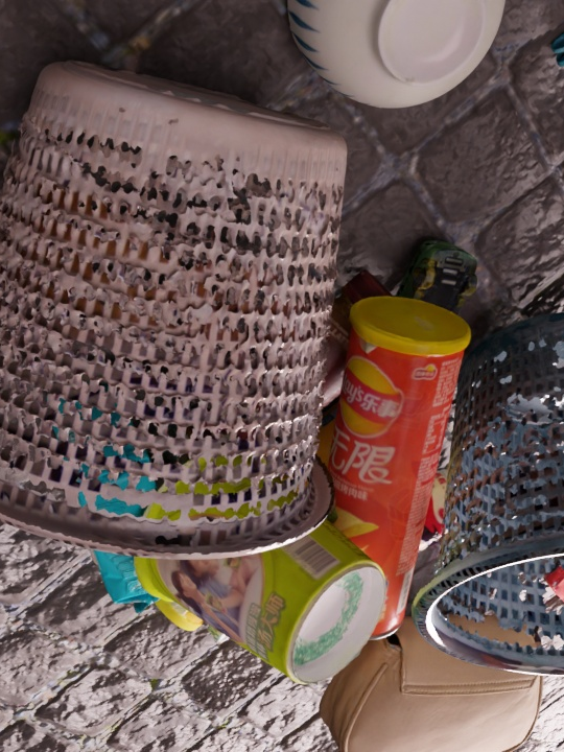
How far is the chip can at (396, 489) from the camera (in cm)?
60.3
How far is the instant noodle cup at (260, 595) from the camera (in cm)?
57.0
